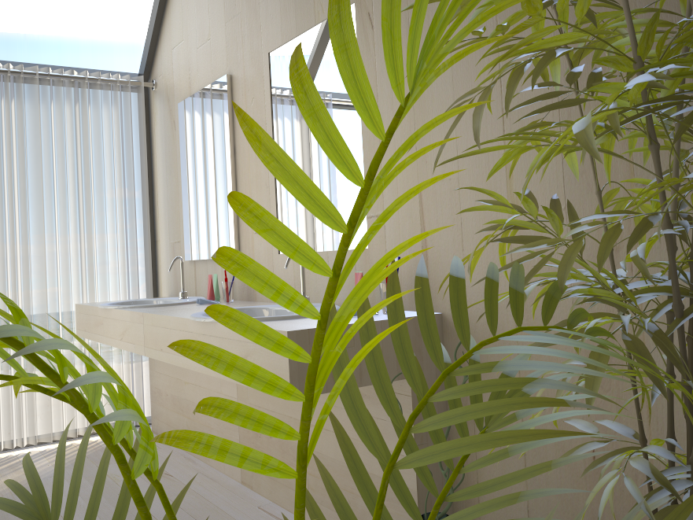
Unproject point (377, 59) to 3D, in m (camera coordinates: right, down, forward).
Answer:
(0.11, -0.67, 2.30)

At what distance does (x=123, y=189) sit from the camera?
13.2 ft

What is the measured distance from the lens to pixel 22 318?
1.38 ft

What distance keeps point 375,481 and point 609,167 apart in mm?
1442

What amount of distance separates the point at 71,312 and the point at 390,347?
8.17 feet

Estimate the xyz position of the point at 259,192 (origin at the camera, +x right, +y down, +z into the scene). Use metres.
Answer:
(-0.39, -0.30, 3.07)

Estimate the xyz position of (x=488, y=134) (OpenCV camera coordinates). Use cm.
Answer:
(39, -35, 191)

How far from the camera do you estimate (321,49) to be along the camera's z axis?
2.60m

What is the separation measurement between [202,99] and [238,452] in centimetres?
327

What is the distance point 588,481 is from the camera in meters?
1.70

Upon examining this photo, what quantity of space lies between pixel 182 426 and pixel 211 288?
875 mm

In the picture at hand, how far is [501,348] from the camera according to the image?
23.9 inches

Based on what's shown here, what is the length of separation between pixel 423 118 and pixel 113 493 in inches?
81.7

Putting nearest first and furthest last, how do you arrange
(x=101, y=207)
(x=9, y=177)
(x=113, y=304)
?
(x=113, y=304)
(x=9, y=177)
(x=101, y=207)

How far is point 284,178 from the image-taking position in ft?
1.15

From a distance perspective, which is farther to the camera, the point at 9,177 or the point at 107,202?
the point at 107,202

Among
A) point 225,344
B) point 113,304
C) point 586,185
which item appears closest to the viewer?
point 586,185

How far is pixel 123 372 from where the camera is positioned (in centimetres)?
407

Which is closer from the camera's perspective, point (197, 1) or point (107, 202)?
point (197, 1)

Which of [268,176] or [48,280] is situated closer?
[268,176]

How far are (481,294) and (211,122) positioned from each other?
1947 millimetres

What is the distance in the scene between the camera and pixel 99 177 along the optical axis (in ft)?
13.0

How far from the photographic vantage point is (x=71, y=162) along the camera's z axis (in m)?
3.91
